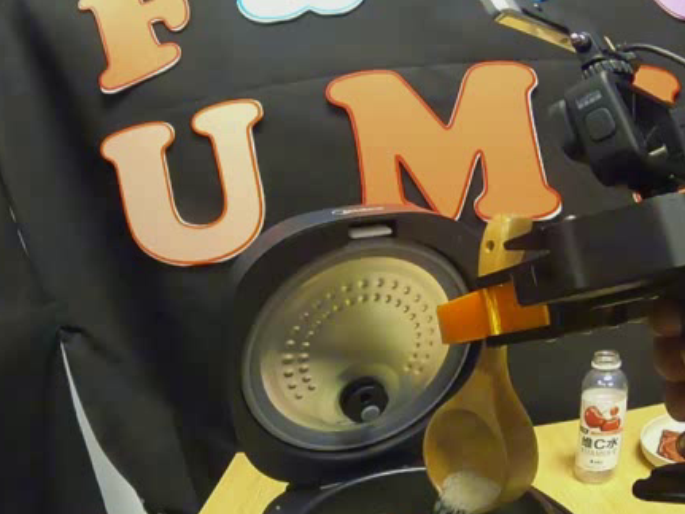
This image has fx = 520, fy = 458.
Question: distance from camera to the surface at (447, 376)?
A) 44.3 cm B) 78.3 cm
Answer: A

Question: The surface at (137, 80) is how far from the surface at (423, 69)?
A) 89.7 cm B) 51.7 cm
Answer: B

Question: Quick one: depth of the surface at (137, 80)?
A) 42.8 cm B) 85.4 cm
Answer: B

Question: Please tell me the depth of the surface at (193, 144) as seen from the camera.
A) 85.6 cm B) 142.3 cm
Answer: A

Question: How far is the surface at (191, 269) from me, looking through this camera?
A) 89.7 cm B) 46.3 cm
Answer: A

